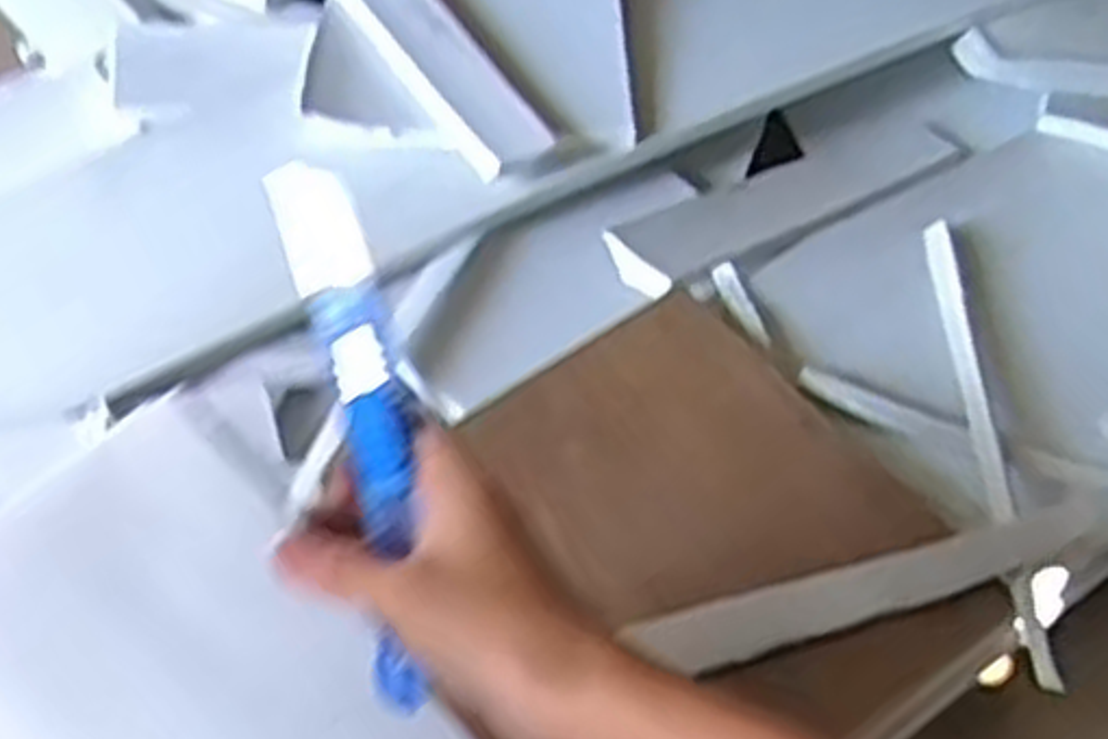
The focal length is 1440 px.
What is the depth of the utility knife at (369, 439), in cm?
45.6
